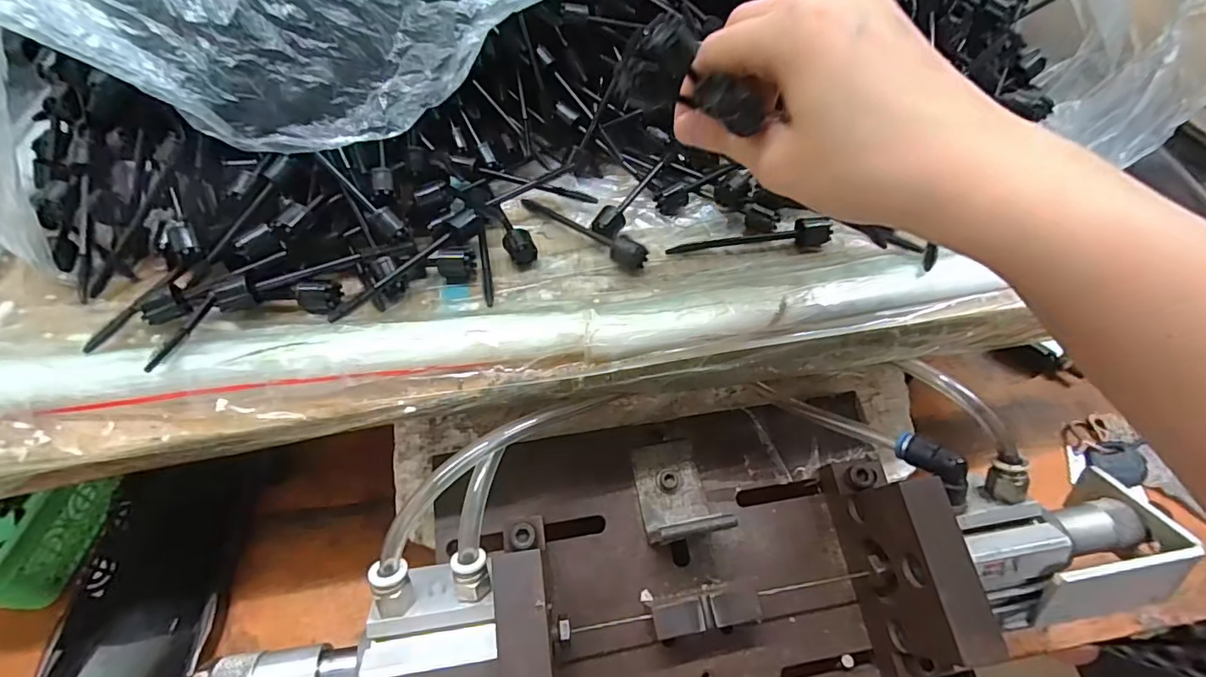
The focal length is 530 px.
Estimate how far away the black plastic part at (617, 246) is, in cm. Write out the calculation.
Endpoints: (526, 199), (640, 270)
Actual span ≈ 7.3 cm
Span in the image = √((640 − 526)² + (270 − 199)²) = 134 px
Distance from the camera = focal length × actual span ÷ span in the image = 530 × 7.3 ÷ 134 = 28.9 cm
